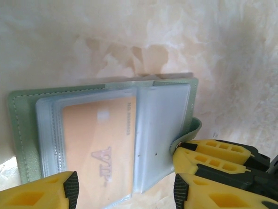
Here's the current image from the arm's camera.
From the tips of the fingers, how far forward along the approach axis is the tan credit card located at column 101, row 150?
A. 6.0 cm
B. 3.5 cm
B. 3.5 cm
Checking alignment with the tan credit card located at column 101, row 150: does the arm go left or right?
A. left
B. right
A. left
